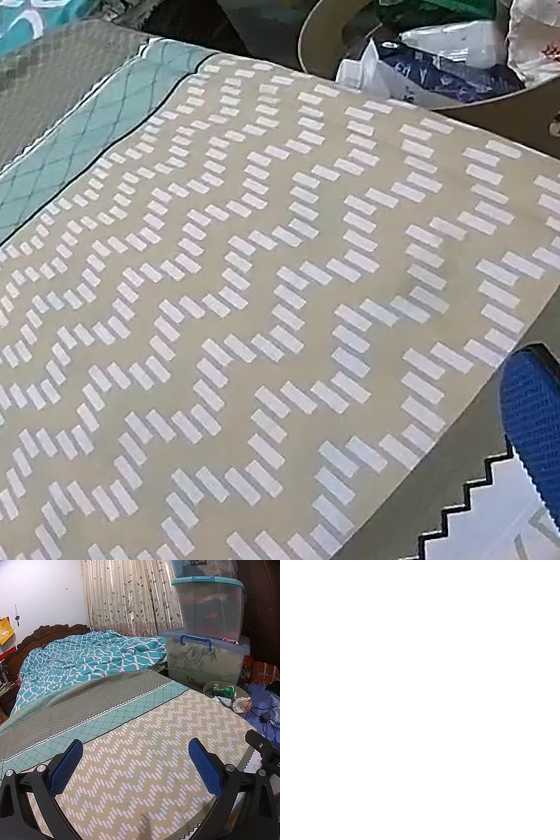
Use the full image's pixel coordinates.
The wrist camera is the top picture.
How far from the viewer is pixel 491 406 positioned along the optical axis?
0.639 ft

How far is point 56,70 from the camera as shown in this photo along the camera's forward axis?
1.694ft

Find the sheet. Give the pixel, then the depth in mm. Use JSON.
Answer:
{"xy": [181, 401], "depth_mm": 242}

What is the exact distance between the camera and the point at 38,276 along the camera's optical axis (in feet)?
1.072

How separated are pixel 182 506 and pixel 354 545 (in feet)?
0.205

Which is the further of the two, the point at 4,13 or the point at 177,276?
the point at 4,13

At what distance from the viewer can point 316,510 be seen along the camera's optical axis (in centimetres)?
19.6

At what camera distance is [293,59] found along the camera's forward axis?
690 millimetres

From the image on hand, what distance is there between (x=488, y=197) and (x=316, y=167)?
85 millimetres

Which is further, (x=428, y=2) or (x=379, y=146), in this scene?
(x=428, y=2)

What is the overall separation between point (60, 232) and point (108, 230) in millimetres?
37

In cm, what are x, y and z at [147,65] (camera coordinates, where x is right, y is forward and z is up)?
(-9.4, 43.7, 15.0)

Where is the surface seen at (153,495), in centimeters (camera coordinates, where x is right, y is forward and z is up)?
(-4.3, 22.1, -7.7)

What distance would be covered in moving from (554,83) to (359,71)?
115mm

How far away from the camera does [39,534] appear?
0.735 ft

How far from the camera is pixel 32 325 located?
0.996 ft

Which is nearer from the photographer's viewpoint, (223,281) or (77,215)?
(223,281)

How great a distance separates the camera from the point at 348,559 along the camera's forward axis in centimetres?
18.2
